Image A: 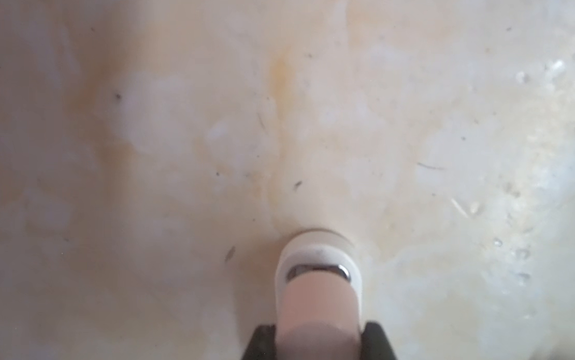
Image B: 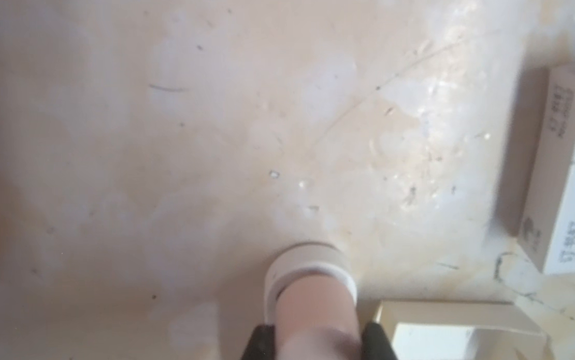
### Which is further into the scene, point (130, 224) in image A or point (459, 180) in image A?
Point (130, 224) in image A

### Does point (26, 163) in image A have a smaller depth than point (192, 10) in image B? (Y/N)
N

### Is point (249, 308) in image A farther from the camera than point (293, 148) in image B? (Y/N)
Y

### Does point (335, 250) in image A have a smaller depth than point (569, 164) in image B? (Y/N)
N

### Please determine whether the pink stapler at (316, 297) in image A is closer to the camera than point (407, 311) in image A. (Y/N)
Y

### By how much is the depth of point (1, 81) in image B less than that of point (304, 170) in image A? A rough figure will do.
3 cm

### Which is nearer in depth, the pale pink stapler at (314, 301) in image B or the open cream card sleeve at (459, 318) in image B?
The pale pink stapler

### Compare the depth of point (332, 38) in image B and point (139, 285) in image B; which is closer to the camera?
Point (332, 38) in image B

